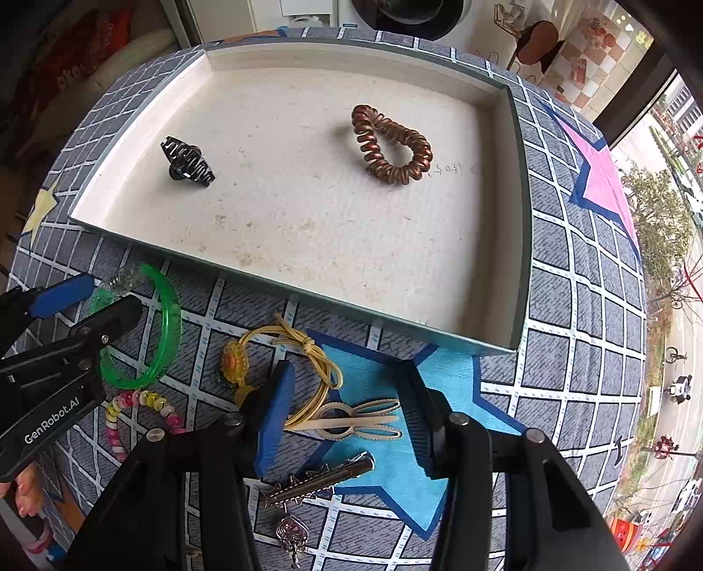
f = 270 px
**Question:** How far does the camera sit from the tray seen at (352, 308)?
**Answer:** 9.9 centimetres.

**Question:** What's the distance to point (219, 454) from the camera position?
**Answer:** 6.1 centimetres.

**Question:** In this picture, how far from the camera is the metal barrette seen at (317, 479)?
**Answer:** 10.8 centimetres.

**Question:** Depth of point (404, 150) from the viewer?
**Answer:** 15.0 centimetres.

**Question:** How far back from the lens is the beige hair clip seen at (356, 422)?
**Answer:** 11.9 centimetres.

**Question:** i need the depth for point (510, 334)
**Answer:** 10.1 centimetres.

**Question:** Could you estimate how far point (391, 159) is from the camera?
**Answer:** 14.8 centimetres.

